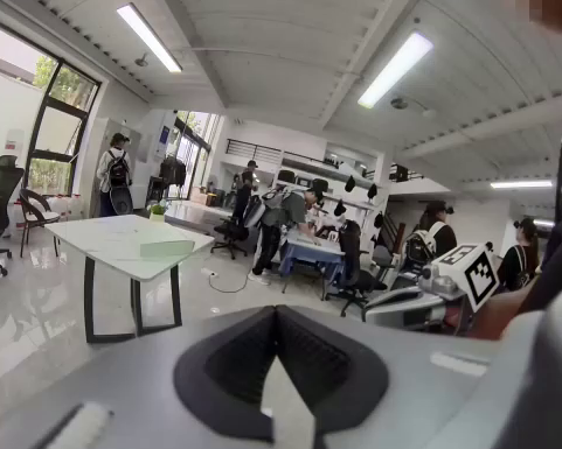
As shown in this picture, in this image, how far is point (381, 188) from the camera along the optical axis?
284.5 cm

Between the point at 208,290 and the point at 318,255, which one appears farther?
the point at 318,255

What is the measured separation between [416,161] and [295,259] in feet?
11.74

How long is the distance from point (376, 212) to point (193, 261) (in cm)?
325.0

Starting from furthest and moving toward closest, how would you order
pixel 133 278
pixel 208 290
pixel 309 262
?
pixel 309 262, pixel 208 290, pixel 133 278

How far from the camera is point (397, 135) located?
9.133 feet

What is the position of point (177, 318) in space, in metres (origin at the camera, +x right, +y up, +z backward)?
(-0.723, -0.675, -1.033)

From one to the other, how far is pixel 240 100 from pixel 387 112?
8.670ft

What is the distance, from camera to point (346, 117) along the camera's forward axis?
8.962 feet

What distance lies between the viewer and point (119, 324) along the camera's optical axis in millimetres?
870

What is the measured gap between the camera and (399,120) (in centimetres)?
231.7

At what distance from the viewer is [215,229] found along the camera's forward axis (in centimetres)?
286.2

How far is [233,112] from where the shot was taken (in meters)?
3.06

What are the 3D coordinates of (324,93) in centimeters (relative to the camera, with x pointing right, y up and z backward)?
(68.4, 199.5, -228.4)

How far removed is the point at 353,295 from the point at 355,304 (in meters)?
0.21

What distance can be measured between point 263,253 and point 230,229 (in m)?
0.90

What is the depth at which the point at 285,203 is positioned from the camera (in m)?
2.18

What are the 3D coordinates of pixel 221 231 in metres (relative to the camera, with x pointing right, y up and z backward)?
(-1.001, -0.120, -2.849)

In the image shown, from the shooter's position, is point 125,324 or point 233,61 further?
point 233,61

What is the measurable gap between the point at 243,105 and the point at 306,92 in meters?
1.35

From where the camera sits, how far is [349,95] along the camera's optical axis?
2.11m

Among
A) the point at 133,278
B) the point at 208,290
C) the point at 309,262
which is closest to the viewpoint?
the point at 133,278

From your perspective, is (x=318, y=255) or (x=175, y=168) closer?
(x=318, y=255)
